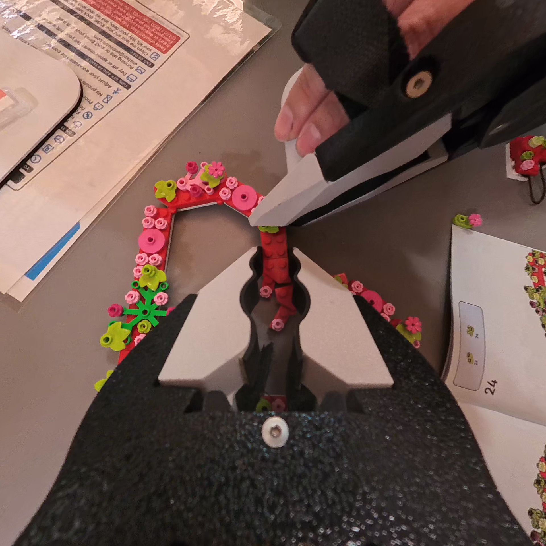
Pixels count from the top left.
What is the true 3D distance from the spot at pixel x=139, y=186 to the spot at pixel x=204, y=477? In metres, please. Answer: Approx. 0.174 m.
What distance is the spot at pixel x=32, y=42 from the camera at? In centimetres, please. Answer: Approx. 17.8 cm.
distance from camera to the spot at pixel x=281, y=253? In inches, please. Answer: Approx. 5.7 in.
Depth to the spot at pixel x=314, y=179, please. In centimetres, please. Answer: Approx. 9.4 cm.
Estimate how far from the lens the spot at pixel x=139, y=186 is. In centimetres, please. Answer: Approx. 16.1 cm.
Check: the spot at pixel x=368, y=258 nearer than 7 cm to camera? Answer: Nope.
